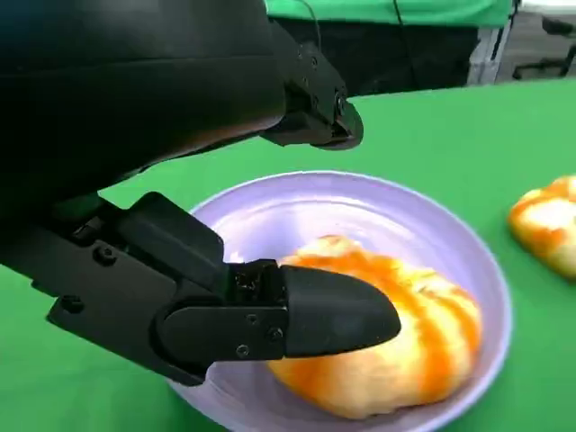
Could you tell me how far apart the point at (166, 183) and the point at (154, 377) really are? In centimetres, please. Leave out the unit.
19.9
Could you tell me how far apart the plate @ (486, 271) and the bread @ (419, 347) really are? In centimetres, please. Leave out the unit.
8.5
Could you tell me how far apart the point at (357, 328) and the point at (496, 391) really are? In centimetres, please. Leave out the unit.
10.8
Could you tell me how far apart the point at (235, 260) and the point at (436, 142) really are? In centimetres, please. Leave out the unit.
26.2
8 cm — is the plate @ (486, 271) closer than that to the camera?
No
Find the depth of the point at (166, 183). In centimetres, please. Leave out the unit.
33.2
If I'm looking through this camera, how far away is the point at (350, 178)? In centimetres, please. Leave out the unit.
27.7
